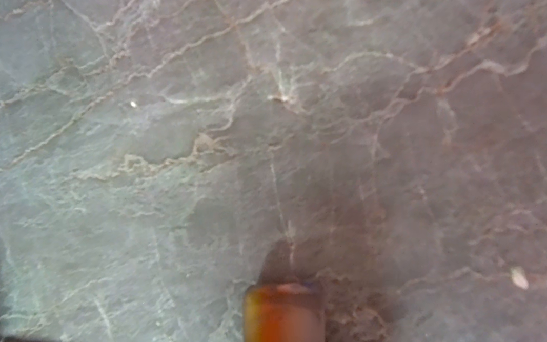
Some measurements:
The point at [275, 37] sits 10.5 centimetres from the camera.
The point at [147, 89] sits 11.0 centimetres from the camera.
The point at [226, 132] sits 10.6 centimetres from the camera.
The point at [306, 204] sits 10.1 centimetres from the camera.
The point at [129, 200] sits 11.0 centimetres from the camera.
The point at [439, 325] sits 9.4 centimetres from the camera.
The camera sees the point at [395, 164] at a depth of 9.8 centimetres.
Straight-line distance, the point at [439, 325] to the point at [226, 132]: 8.1 centimetres.
